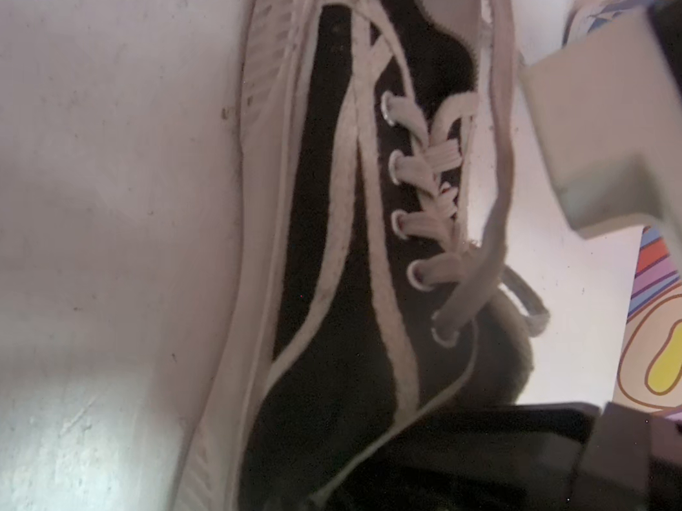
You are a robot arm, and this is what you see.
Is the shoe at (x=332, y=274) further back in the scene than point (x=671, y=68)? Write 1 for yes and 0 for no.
1
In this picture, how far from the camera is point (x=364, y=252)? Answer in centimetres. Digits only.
11.5
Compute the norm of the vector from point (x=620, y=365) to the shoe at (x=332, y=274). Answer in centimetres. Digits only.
65.7
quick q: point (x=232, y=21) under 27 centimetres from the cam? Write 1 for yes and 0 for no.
1
